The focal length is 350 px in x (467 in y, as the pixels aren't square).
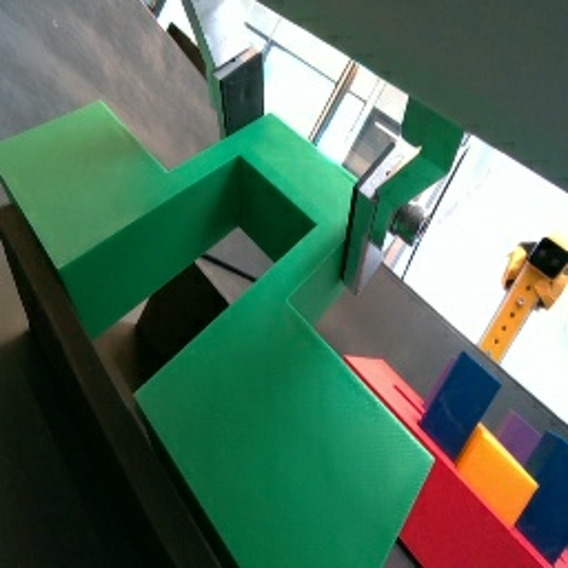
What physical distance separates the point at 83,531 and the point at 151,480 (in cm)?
4.0

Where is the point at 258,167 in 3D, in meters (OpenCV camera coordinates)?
(-0.011, -0.049, 0.196)

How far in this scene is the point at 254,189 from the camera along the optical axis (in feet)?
0.651

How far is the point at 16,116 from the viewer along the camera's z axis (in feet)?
0.804

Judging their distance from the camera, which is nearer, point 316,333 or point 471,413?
point 316,333

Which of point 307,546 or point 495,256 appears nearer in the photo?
point 307,546

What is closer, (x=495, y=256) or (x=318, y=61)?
(x=495, y=256)

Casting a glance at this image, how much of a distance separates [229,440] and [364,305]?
477 millimetres

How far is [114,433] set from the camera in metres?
0.079

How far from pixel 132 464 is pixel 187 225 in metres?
0.130

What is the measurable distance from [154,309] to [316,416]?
0.325 feet

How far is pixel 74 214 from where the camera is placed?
0.162 m

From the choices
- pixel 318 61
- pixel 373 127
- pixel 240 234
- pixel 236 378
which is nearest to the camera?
pixel 236 378

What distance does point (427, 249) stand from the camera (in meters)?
1.533

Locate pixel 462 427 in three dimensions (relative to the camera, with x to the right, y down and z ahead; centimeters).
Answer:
(13.7, 8.0, 25.4)

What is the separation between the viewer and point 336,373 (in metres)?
0.138

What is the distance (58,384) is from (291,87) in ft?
11.975

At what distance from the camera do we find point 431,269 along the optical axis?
151.7 centimetres

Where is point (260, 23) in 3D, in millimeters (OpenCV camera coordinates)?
(-187, -2138, 3759)

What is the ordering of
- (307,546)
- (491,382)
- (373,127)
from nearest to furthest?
(307,546) → (491,382) → (373,127)

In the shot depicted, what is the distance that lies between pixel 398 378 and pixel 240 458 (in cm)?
35.1

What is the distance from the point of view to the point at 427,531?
0.748 ft

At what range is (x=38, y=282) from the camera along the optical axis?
99 mm
